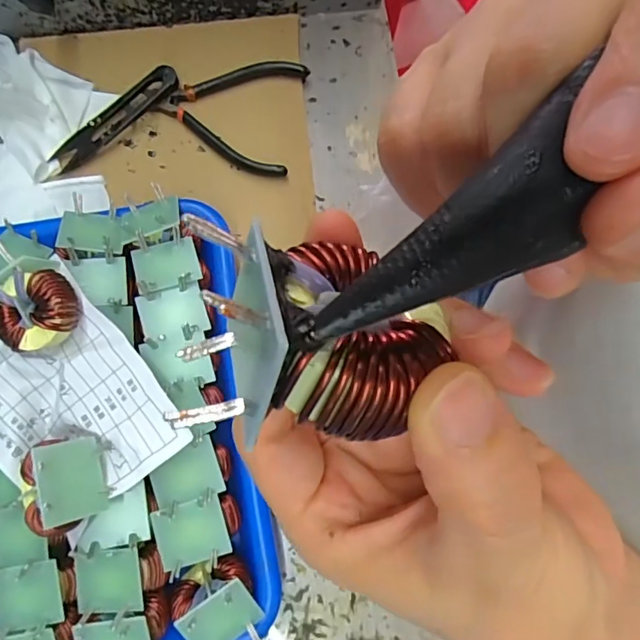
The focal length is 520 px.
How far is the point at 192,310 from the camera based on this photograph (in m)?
0.29

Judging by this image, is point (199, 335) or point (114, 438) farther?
point (199, 335)

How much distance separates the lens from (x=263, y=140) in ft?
1.16

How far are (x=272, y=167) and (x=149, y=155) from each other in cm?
8.8

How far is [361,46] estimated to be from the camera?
0.38 m

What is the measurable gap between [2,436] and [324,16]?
13.97 inches

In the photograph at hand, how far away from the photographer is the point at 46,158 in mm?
341

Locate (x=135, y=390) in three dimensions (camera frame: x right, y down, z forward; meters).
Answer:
(-0.094, 0.035, 0.257)

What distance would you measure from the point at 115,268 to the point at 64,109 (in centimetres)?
14.1

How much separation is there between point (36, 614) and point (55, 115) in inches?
11.95

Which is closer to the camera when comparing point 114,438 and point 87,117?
point 114,438

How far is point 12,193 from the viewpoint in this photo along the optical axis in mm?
334

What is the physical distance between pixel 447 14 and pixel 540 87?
136.7 cm

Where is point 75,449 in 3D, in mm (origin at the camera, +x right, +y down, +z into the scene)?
(-114, 60, 236)

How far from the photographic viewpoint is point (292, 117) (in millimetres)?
363

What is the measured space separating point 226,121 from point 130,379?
195 mm

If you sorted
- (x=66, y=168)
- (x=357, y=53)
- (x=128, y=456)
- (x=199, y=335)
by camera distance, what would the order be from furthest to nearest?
(x=357, y=53)
(x=66, y=168)
(x=199, y=335)
(x=128, y=456)

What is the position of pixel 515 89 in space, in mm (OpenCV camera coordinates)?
(34, -40, 93)

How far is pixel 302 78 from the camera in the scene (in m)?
0.37

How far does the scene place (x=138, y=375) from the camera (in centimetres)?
25.8

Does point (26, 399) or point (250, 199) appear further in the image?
point (250, 199)

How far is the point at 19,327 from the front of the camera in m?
0.25

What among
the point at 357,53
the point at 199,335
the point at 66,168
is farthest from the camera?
the point at 357,53
